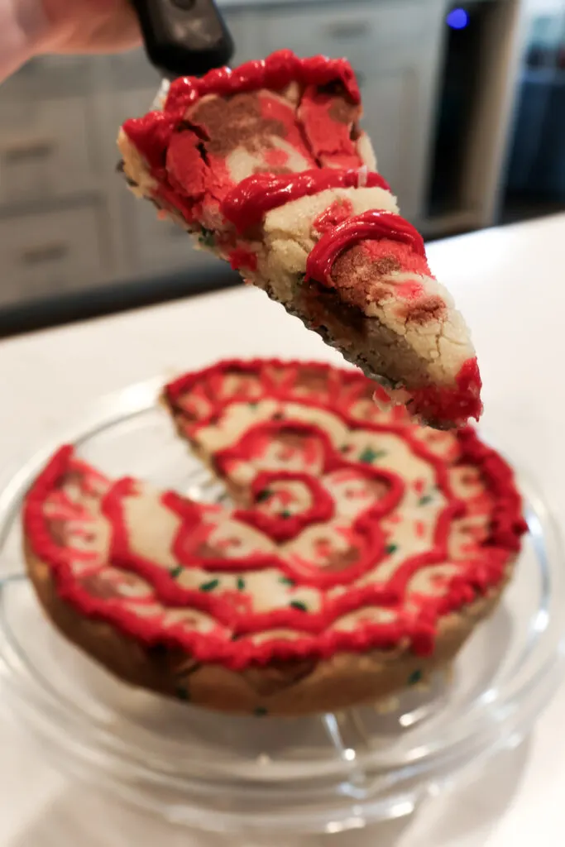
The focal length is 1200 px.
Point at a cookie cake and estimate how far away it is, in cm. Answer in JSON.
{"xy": [284, 550], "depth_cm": 56.1}
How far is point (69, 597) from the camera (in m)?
0.509
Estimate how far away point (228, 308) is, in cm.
76.3
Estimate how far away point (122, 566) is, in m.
0.536
